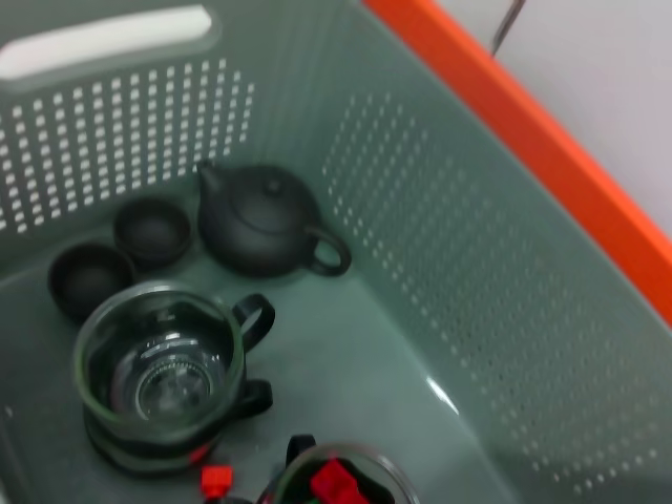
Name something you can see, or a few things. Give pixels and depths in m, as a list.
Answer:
- black teapot [268,223]: 0.390 m

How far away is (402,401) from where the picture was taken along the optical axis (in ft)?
1.332

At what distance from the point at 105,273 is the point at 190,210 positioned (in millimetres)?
71

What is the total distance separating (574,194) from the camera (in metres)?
0.294

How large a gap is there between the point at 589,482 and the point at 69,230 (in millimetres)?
332

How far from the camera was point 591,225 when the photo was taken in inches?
11.62

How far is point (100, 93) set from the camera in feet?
1.065

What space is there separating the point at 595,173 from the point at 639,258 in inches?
1.67

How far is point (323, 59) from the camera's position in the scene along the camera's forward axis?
374mm

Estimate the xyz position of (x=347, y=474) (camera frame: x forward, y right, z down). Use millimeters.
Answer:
(299, 2, 102)

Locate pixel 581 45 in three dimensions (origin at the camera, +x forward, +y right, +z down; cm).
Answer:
(38.1, 14.2, -12.5)

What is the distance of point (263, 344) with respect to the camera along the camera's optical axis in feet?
1.314

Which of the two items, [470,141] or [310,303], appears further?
[310,303]

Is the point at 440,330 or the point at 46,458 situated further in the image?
the point at 440,330

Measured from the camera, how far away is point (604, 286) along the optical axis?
294mm

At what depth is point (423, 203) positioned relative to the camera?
36.7 centimetres

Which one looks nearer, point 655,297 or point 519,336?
point 655,297

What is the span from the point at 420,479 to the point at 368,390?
6.1 centimetres
